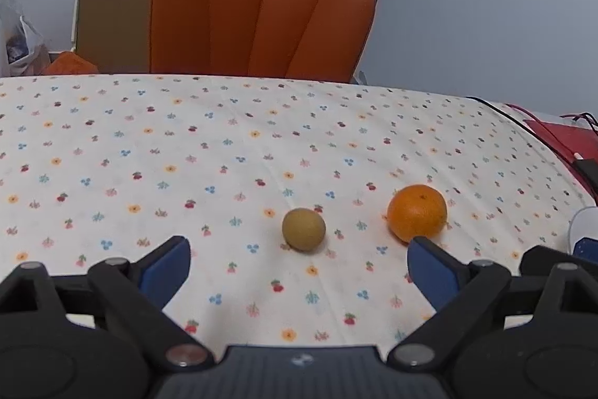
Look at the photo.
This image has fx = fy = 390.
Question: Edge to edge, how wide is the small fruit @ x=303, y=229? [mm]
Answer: 28 millimetres

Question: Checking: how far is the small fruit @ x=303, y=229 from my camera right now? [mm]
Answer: 236 millimetres

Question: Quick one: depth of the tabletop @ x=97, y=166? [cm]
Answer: 25.7 centimetres

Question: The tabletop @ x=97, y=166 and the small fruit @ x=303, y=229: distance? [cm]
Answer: 15.7 centimetres

